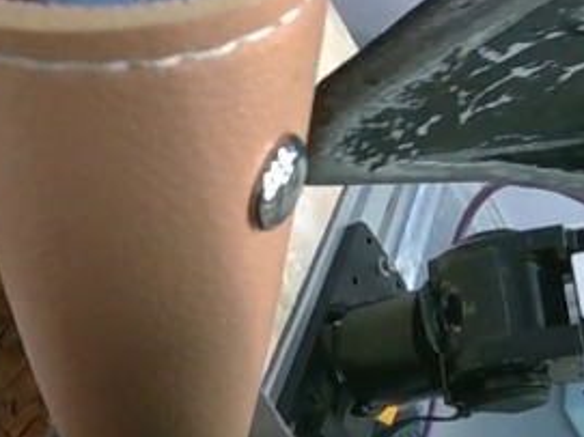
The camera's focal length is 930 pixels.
**Question:** Is it more than 300mm from the camera to the point at column 369, row 11? Format: JSON
**Answer:** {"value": true}

**Question:** Can you tell me whether the point at column 315, row 345 or the point at column 412, row 173 is closer to the camera? Format: JSON
**Answer:** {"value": "point at column 412, row 173"}

**Question:** Would you say the point at column 453, row 205 is behind the point at column 304, row 209, depth-wise, from the camera's view? Format: JSON
**Answer:** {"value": true}

**Question:** What's the depth of the point at column 397, row 319 in this frame in millimetres? Format: JSON
**Answer:** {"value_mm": 521}

**Question:** Camera-to-point at column 574, row 11 range in millimetres? Format: JSON
**Answer:** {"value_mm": 114}

